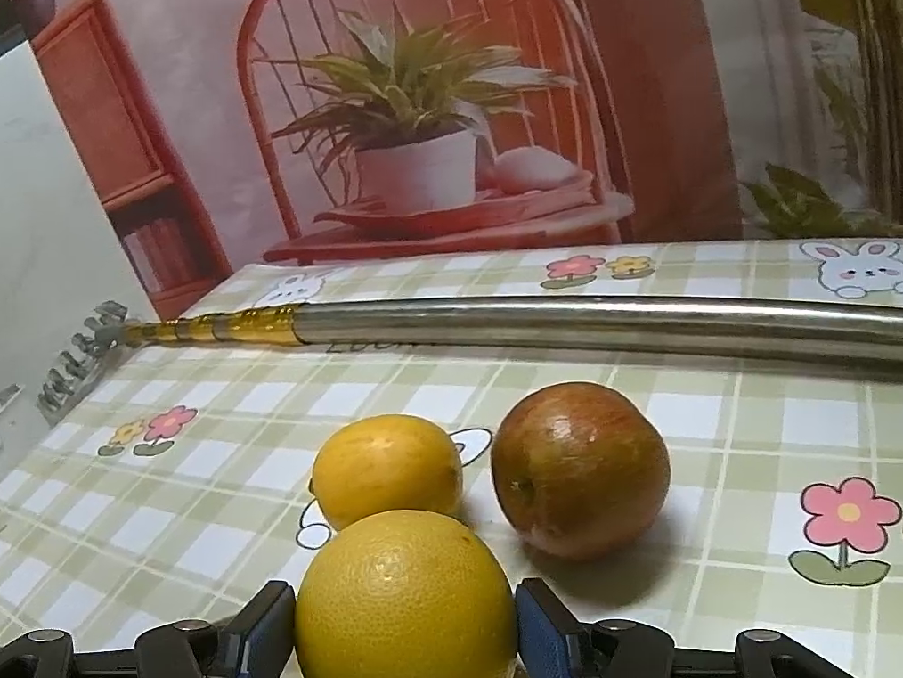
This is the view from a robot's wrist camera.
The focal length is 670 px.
(1) Measure the width of the big brown-red fruit from the image.
A. 3.9 centimetres
B. 6.2 centimetres
C. 9.9 centimetres
Solution: B
(2) Depth of the lemon at [402, 605] from the viewer?
A. 12.6 centimetres
B. 43.1 centimetres
C. 6.8 centimetres
D. 23.3 centimetres
Solution: A
(3) What's the 3D distance the big brown-red fruit at [581, 473] to the lemon at [402, 605]?
A. 3.0 centimetres
B. 11.0 centimetres
C. 5.8 centimetres
D. 20.9 centimetres
Solution: B
